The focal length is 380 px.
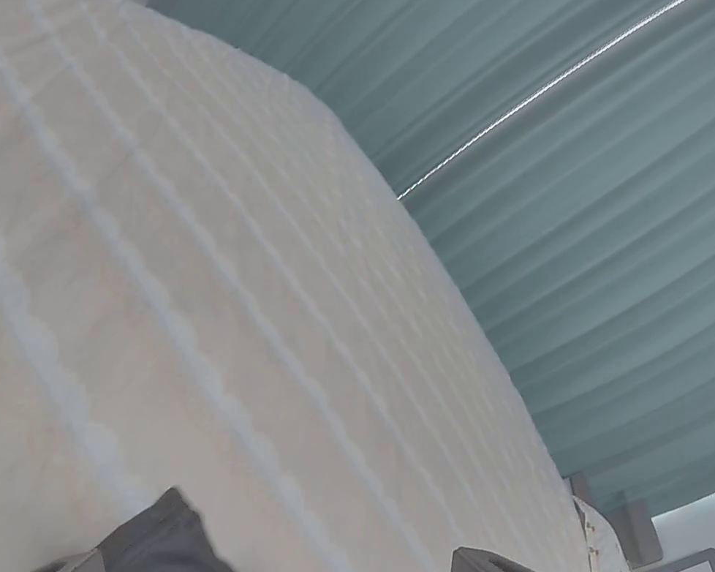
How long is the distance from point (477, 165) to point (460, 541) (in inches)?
49.99

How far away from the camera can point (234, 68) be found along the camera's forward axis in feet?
2.087

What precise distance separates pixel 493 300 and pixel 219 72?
1181 mm

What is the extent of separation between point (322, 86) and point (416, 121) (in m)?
0.398

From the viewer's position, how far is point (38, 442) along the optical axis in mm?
104

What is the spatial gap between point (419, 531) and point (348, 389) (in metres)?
0.137

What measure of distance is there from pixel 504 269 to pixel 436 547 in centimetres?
122.8

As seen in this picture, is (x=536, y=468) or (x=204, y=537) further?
(x=536, y=468)

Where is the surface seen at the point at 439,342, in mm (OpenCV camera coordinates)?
(134, 89, 625)

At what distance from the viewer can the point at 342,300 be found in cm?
40.1

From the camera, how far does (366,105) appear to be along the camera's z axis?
1.439 meters

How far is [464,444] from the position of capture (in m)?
0.479

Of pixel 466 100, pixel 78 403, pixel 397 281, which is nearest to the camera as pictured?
pixel 78 403

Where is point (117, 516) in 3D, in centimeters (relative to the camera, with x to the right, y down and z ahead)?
(-9.4, 9.0, 11.2)

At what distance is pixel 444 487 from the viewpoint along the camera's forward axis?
0.361 metres

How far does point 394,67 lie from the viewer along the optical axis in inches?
54.30

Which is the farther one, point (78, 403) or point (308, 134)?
point (308, 134)

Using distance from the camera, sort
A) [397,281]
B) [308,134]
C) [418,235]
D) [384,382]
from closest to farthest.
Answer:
[384,382]
[397,281]
[308,134]
[418,235]

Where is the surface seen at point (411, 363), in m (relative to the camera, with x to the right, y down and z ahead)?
(0.069, 0.093, 0.470)

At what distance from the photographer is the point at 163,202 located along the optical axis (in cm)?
25.5

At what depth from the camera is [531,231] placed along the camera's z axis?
134.4 cm

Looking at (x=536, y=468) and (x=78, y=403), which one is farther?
(x=536, y=468)

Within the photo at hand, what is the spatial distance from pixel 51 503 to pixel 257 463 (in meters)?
0.113
